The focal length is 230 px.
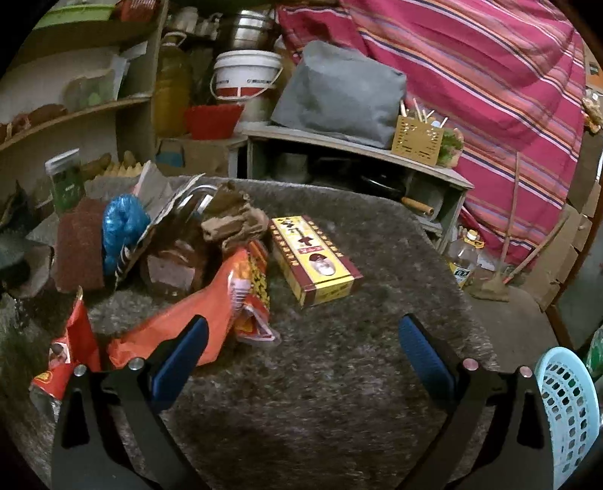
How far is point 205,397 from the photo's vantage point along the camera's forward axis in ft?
0.380

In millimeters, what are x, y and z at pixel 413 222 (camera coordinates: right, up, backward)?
(181, 41, -349)

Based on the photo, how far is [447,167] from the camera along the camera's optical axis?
2.352ft

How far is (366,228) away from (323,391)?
0.231 m

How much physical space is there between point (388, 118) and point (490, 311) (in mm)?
1042

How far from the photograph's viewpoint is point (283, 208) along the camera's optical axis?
1.119ft

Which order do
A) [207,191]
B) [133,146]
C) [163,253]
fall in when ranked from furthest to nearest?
[133,146], [207,191], [163,253]

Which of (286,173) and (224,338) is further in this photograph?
(286,173)

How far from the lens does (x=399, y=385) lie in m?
0.135

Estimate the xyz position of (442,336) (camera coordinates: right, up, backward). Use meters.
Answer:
(0.126, -0.080, -0.170)

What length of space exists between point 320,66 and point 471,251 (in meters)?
0.977

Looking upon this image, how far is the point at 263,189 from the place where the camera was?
1.250 feet

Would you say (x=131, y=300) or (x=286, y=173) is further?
(x=286, y=173)

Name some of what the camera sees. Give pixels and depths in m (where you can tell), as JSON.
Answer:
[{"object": "carpeted table", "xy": [339, 395], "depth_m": 0.129}, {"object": "white bucket", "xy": [245, 79], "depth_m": 0.728}, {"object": "light blue basket", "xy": [569, 407]}, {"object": "orange snack bag", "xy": [210, 298], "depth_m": 0.152}]

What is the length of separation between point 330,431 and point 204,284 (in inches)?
6.01

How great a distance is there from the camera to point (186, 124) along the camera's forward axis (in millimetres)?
674

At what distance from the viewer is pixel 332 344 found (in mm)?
164

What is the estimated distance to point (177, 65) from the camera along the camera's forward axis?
61.9cm
